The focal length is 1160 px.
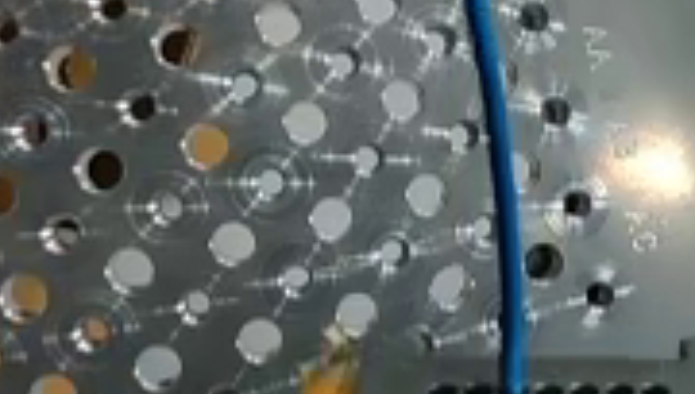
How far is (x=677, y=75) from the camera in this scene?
0.240 m

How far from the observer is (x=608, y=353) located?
0.241m

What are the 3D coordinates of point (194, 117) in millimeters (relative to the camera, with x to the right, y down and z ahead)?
(-29, -15, 235)

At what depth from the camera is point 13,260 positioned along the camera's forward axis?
0.234 meters

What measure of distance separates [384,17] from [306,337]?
6.6cm

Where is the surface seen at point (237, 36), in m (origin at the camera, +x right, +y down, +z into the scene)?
(-0.021, -0.031, 0.235)

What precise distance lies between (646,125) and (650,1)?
0.026 m

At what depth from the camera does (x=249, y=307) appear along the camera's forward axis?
0.237 metres

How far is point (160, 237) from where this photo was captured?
23.5 cm

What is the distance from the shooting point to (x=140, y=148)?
235mm

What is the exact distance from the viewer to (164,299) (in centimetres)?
23.6

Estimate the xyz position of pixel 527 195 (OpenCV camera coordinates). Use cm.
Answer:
(3.7, -0.1, 23.9)

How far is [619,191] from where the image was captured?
240 millimetres

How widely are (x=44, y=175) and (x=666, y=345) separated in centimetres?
13.0

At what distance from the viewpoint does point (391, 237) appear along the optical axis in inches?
9.36

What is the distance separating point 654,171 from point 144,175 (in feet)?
0.340
